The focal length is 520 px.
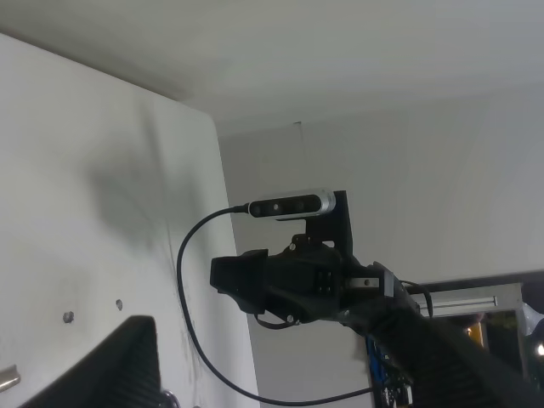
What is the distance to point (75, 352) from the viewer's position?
15.95 inches

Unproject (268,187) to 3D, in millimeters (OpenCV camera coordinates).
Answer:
(-6, -29, 1060)

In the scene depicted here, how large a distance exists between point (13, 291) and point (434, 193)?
0.852 meters

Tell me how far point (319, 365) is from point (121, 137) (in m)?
0.740

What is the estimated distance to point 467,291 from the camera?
106.7cm

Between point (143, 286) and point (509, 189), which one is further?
point (509, 189)

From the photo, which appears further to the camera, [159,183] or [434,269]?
[434,269]

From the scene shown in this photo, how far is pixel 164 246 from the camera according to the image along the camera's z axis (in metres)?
0.606

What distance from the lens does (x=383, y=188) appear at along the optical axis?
104.3 cm

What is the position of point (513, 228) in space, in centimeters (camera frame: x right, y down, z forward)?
(48.1, 5.3, 103.3)

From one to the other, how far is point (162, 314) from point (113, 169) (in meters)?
0.170

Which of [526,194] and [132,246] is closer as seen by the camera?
[132,246]

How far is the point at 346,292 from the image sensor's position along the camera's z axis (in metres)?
0.386

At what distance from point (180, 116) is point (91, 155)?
27.4 cm

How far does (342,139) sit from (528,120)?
0.352m

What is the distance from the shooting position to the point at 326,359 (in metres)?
1.098

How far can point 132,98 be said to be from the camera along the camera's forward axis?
584mm

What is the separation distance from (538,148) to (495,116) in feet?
0.344

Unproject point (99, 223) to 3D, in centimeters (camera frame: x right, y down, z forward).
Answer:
(-15.6, 2.0, 47.3)

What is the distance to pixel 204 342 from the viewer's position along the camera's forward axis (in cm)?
67.9

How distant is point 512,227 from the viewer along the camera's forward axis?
3.390 feet
